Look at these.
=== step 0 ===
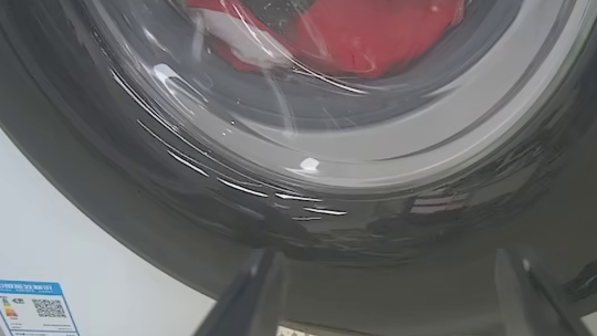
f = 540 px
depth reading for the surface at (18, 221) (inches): 19.9
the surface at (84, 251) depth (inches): 20.4
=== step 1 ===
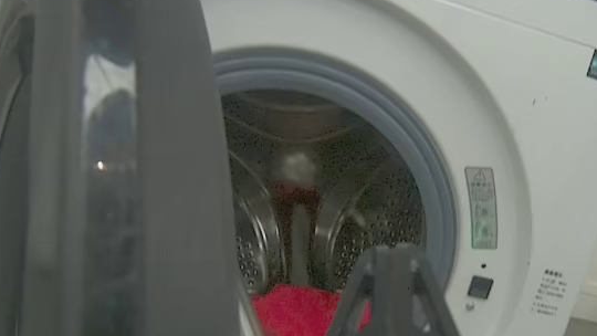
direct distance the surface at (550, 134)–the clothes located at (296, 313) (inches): 12.8
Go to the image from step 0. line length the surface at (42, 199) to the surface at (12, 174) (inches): 1.2
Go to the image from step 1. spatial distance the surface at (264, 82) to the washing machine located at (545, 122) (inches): 9.4
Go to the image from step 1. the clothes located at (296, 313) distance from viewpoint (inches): 23.2
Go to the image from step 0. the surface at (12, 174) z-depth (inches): 18.8
